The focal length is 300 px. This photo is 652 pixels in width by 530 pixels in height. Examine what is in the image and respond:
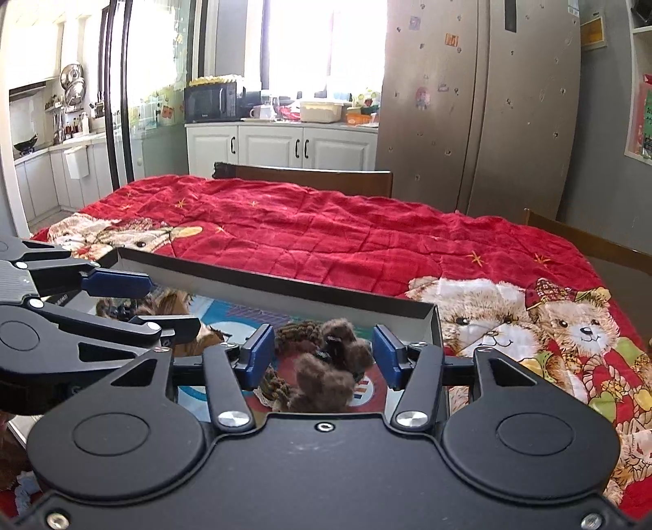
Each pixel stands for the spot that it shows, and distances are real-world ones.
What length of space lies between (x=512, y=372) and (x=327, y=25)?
2.32 meters

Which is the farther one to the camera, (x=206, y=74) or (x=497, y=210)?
(x=206, y=74)

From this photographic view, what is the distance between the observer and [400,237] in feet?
1.32

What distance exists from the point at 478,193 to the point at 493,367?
1.31 meters

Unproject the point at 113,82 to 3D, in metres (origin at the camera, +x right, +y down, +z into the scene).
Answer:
(-1.247, -1.027, 1.245)

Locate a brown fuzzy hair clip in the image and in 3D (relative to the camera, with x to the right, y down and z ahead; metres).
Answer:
(330, 371), at (0.003, 0.052, 0.130)

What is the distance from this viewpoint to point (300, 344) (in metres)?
0.21

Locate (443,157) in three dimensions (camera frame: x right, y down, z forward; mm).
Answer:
(508, -420, 1176)

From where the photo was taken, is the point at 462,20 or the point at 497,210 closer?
the point at 462,20

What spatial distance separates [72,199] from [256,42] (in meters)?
2.44

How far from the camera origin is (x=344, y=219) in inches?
17.45

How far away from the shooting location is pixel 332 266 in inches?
12.95

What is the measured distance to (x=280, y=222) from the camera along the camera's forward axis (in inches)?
16.69

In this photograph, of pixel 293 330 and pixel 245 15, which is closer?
pixel 293 330

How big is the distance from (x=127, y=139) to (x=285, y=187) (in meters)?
1.62

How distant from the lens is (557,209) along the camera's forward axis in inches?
43.02

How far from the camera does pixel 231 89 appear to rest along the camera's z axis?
1650 mm

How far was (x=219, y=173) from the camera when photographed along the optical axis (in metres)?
0.73

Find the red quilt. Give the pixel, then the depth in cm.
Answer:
(346,232), 40.1 cm
